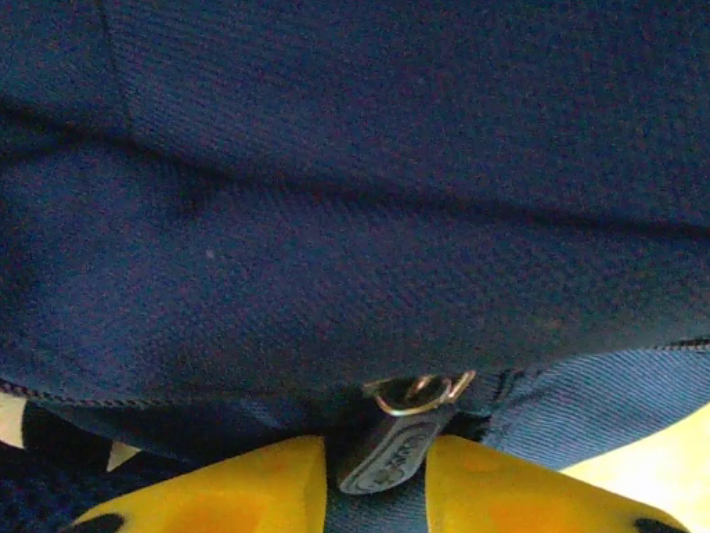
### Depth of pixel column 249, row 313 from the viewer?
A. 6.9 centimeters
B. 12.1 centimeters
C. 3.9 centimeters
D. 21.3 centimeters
A.

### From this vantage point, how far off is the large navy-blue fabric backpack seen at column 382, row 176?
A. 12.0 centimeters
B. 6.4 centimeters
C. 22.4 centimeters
B.

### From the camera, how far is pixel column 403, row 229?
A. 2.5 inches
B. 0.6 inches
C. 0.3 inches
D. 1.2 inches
A.

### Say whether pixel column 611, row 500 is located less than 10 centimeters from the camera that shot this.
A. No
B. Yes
B.

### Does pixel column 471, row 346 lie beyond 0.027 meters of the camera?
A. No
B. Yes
B.

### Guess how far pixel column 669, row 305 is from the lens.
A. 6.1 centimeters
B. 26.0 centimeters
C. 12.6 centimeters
A.

